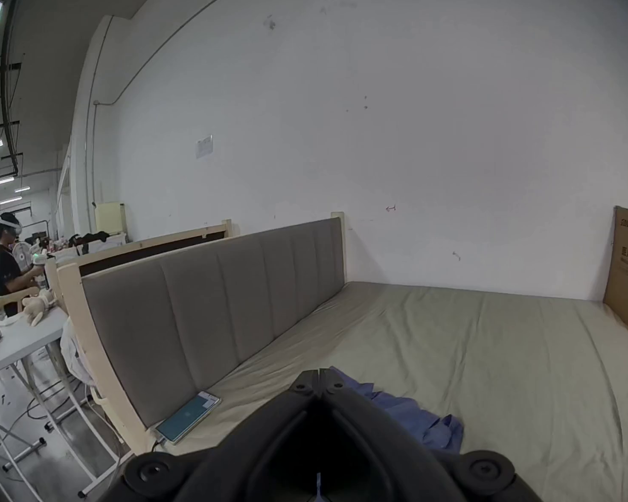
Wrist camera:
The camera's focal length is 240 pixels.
Q: What depth would a depth sensor at the camera report for the surface at (214, 322)? [centimeters] Digits only.
A: 54.9
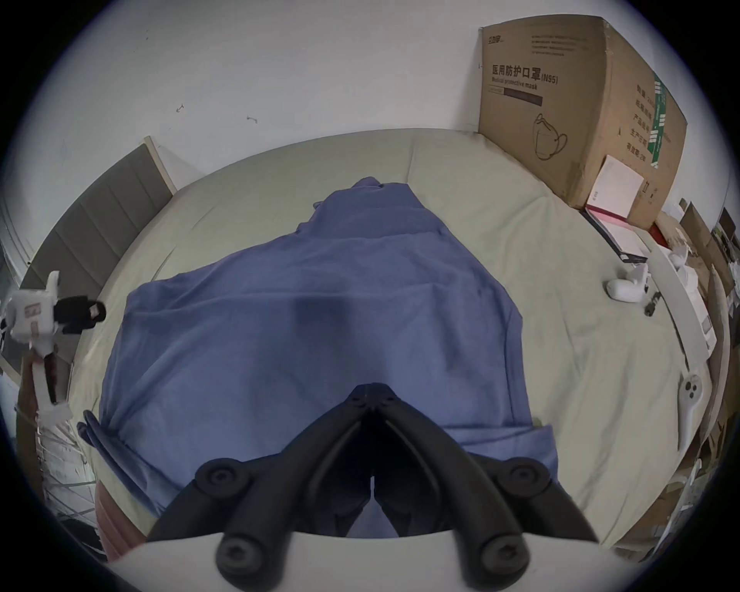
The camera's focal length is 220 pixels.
Q: What depth would a depth sensor at the camera report for the surface at (319, 234)? [centimeters] Digits only.
A: 28.3
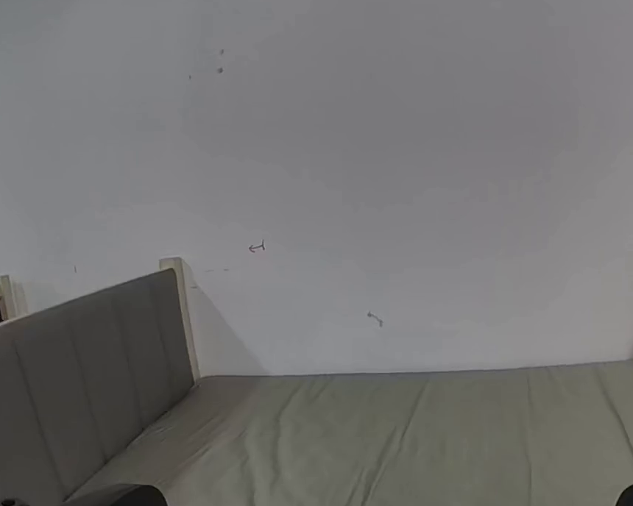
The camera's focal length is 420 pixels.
Q: What depth would a depth sensor at the camera report for the surface at (260, 2)? [centimeters] Digits only.
A: 114.1
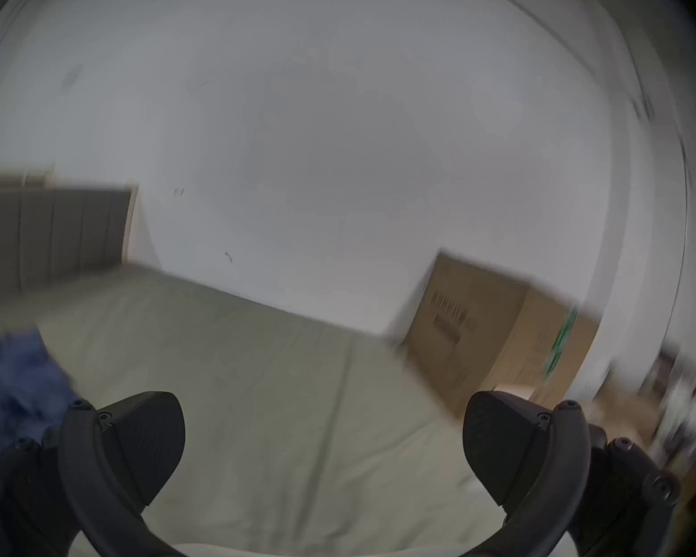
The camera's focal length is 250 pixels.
Q: What depth would a depth sensor at the camera report for the surface at (187, 273)? [centimeters] Digits only.
A: 102.4
